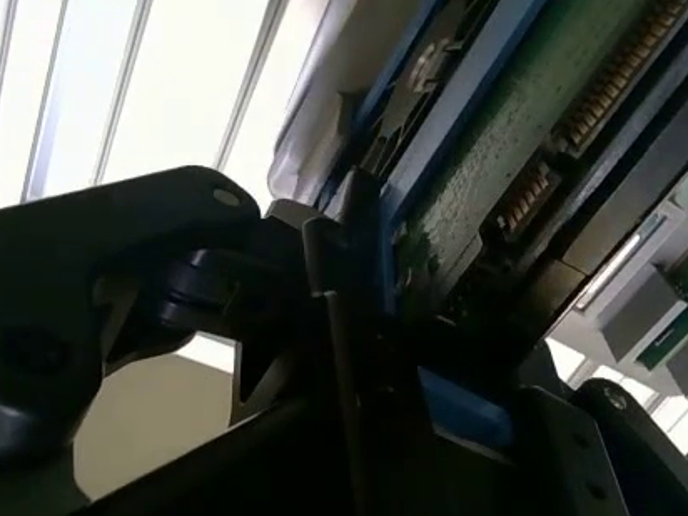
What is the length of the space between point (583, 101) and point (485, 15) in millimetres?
43

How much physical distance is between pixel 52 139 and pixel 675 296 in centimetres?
23.3

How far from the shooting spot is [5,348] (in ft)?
0.231

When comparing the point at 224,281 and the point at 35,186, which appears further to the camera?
the point at 35,186

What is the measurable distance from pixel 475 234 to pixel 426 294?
0.046 feet

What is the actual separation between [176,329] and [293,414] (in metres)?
0.028

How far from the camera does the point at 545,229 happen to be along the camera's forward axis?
0.341 feet

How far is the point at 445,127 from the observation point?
12.5 centimetres

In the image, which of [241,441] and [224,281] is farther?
[224,281]

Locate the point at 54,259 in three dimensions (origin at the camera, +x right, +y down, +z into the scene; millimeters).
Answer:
(-36, 0, 84)

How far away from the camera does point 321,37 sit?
0.707 feet

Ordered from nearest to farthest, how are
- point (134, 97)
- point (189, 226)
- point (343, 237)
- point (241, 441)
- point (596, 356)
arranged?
point (241, 441) → point (189, 226) → point (343, 237) → point (134, 97) → point (596, 356)

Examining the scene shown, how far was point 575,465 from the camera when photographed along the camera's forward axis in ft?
0.289

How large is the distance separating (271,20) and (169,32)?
0.034 m

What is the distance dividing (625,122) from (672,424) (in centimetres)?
25.5

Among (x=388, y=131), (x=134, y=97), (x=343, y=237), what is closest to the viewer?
(x=343, y=237)

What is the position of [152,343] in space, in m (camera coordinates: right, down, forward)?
(-0.028, 0.013, 0.100)

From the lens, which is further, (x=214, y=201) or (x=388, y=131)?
(x=388, y=131)

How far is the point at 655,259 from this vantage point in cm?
24.4

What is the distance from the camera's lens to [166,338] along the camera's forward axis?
0.101 meters

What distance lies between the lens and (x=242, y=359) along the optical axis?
0.106 meters

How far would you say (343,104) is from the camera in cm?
19.9

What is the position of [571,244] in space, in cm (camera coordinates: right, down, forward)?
(3.6, -0.2, 10.4)
